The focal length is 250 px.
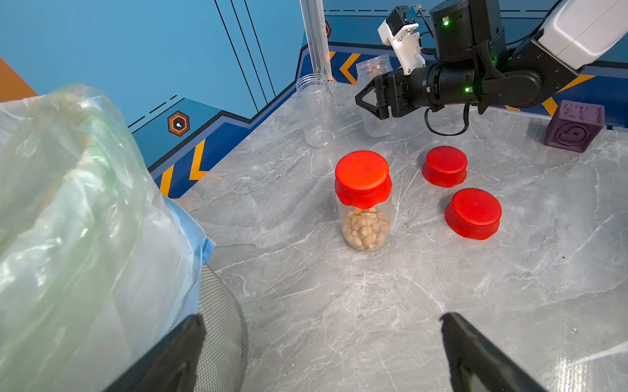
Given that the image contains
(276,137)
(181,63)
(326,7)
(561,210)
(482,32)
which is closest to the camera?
(482,32)

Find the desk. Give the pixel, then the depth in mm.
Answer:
(521, 274), 322 mm

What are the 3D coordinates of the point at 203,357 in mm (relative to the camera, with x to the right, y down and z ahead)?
(-103, 142, 252)

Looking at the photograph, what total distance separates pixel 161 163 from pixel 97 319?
0.444m

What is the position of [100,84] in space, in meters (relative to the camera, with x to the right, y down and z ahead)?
(-0.328, -0.161, 0.400)

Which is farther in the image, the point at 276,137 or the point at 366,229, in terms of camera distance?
the point at 276,137

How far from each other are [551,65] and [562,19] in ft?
0.128

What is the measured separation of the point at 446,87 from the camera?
0.341m

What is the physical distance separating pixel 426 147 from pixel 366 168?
0.830ft

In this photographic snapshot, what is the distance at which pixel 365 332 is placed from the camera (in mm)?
321

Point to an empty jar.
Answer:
(374, 68)

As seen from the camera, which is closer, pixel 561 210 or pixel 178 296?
pixel 178 296

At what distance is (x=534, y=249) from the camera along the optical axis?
33.7 cm

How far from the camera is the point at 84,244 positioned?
0.119 m

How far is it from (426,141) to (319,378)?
1.381ft

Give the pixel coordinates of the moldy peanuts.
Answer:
[366, 227]

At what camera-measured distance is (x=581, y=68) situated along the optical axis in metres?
0.238

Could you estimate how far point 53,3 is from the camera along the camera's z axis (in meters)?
0.335

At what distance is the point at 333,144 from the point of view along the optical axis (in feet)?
1.803

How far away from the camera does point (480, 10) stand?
268 mm
